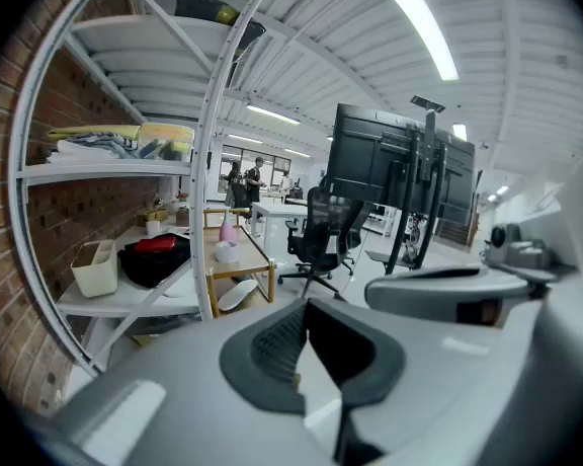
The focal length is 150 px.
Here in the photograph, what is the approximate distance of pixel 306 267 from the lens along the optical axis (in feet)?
5.953

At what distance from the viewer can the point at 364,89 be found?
158.1 cm

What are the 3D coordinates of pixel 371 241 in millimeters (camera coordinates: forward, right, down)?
(3561, 2023, 235)

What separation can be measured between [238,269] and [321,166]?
4.243 meters

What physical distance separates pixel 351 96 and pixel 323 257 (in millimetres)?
2808

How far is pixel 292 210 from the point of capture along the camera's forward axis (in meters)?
1.692

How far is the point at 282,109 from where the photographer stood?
2.792 meters

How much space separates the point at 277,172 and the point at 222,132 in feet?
6.977

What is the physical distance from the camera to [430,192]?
31.10 inches

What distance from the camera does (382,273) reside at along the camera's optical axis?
2049mm

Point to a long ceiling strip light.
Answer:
(421, 25)

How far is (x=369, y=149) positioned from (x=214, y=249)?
3.716 feet

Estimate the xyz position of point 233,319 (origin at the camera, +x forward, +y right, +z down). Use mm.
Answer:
(78, -33, 48)

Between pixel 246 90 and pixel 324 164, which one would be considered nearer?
pixel 246 90

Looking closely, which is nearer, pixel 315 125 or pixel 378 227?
pixel 315 125

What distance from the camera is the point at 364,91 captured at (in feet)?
5.248

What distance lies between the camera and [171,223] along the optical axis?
112.2 centimetres

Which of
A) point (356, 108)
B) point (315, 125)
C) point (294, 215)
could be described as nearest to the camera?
point (356, 108)
